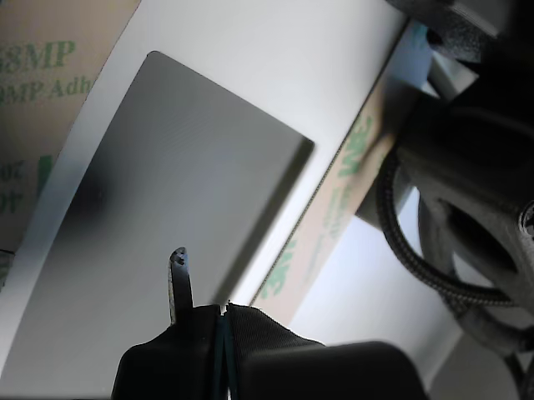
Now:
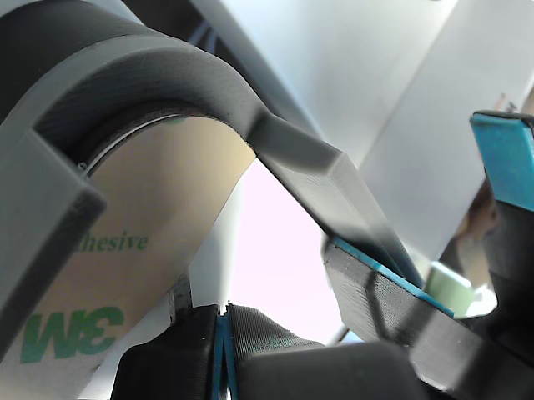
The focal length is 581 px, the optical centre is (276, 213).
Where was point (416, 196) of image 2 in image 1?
out of view
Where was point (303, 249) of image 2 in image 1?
out of view
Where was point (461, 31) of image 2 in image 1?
out of view
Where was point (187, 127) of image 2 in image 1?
out of view
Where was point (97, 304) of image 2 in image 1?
out of view
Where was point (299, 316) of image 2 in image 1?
[337, 0]
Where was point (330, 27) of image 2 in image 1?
out of view
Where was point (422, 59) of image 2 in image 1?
out of view
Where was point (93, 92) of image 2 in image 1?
out of view
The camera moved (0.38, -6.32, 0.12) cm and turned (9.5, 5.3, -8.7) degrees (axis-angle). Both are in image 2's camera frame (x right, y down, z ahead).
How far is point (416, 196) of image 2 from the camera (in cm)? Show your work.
Same point in image 1: out of view, so can't triangulate
Depth by eye ≈ 33.2 cm
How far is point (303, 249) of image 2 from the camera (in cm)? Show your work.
Same point in image 1: out of view, so can't triangulate
Depth by eye ≈ 14.9 cm
